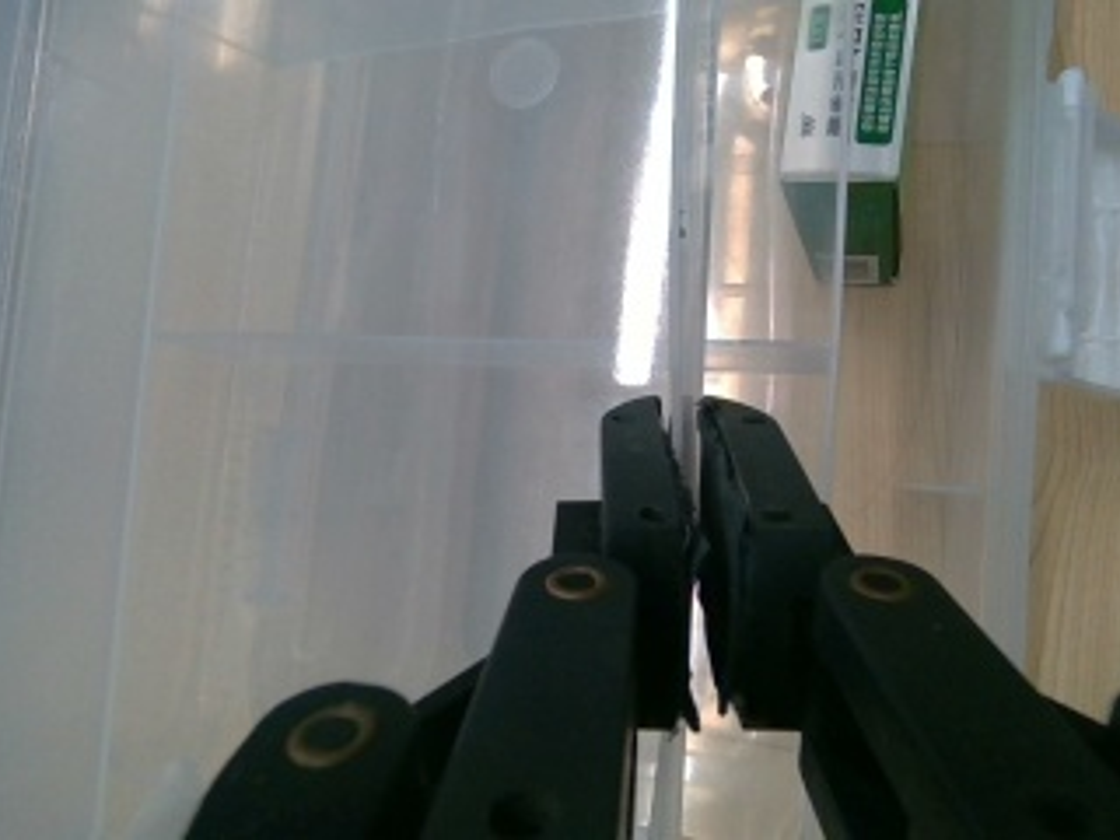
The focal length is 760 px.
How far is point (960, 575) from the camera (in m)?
0.247
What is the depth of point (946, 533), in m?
0.249
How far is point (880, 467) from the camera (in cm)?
25.8
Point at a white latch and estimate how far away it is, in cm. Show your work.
Pixel: (1114, 218)
Edges: (1097, 96), (1097, 390)
Size in pixels = 390 - 96 = 294 px
Real size ≈ 6.8 cm
Depth = focal length * real size / size in pixels = 760 * 6.8 / 294 = 17.6 cm
